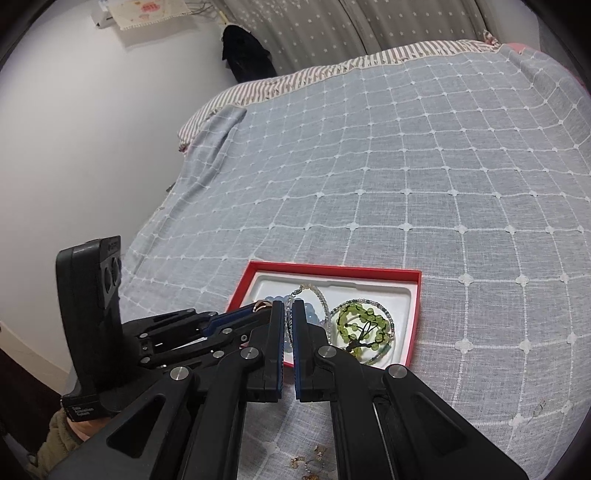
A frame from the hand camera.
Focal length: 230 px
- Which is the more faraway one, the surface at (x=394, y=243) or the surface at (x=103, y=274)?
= surface at (x=394, y=243)
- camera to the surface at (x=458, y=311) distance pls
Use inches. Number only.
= 6.5
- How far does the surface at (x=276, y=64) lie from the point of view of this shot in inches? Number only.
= 77.3
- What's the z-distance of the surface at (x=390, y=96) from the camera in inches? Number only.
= 18.1
